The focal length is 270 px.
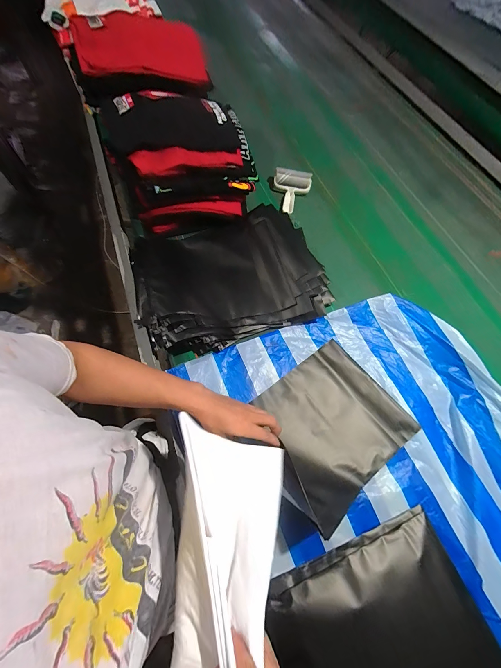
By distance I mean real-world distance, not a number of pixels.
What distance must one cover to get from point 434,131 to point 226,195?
0.928 metres

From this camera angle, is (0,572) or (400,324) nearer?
(0,572)

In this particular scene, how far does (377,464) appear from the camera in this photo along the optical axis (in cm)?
53.6

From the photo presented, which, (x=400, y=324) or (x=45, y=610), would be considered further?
(x=400, y=324)

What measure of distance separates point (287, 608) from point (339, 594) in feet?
0.280

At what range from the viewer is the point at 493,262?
33.14 inches

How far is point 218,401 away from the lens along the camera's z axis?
461 mm

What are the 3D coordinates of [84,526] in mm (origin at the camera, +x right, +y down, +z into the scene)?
(-142, 164, 230)

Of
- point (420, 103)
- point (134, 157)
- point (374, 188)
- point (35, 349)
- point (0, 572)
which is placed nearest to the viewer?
point (0, 572)

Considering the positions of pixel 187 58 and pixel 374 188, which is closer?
pixel 187 58

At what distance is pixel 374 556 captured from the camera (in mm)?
453

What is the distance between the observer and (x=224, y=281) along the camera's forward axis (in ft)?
2.248

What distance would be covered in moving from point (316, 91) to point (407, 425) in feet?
5.037

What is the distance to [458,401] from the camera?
581 millimetres

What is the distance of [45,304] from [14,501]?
1680 millimetres

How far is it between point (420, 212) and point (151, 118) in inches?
31.57

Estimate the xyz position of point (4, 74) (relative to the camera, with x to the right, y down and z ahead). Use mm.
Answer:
(-1633, -1725, 1788)

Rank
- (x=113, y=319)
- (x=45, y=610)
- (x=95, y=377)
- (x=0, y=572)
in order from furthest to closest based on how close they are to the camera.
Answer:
1. (x=113, y=319)
2. (x=95, y=377)
3. (x=45, y=610)
4. (x=0, y=572)

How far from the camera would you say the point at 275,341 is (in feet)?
2.095

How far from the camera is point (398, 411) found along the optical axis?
57.3 cm

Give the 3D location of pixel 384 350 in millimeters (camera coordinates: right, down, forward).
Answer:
(318, 39, 636)

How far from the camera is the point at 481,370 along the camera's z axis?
578mm

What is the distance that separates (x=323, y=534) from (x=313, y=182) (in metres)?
0.902
